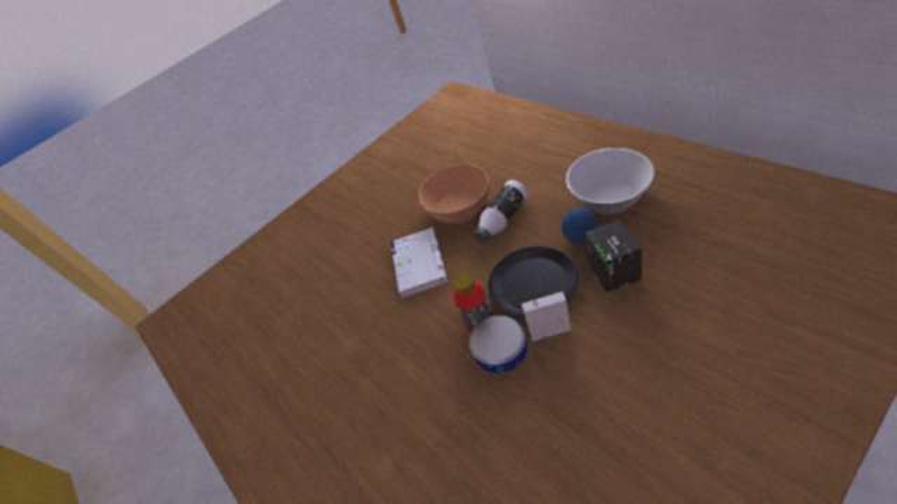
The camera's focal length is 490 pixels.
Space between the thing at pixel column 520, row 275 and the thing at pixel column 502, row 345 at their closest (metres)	0.013
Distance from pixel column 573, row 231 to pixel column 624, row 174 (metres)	0.186
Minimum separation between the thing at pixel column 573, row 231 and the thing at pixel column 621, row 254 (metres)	0.026
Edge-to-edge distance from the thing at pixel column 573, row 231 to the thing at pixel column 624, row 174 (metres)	0.012
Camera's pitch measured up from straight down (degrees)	45
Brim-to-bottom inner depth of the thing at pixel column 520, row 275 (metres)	0.011
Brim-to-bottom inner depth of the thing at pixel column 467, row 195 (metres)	0.050
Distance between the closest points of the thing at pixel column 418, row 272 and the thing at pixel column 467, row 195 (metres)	0.019
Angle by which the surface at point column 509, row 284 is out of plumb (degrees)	90
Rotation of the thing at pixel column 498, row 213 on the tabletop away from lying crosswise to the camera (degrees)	55
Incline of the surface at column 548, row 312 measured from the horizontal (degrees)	89
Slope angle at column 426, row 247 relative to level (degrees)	0
